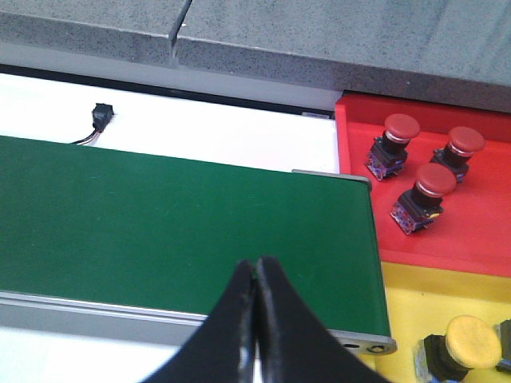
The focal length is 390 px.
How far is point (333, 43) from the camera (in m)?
0.492
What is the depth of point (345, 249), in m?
0.329
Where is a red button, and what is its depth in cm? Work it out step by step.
Pixel: (465, 139)
Edge pixels: (449, 139), (484, 139)
Apparent size = 484 - 449 = 35 px
True size: about 3.6 cm
Depth = focal length * true size / apparent size = 390 * 3.6 / 35 = 40.1 cm
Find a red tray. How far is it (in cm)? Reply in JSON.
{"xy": [469, 238], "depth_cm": 42.9}
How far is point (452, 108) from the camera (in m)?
0.513
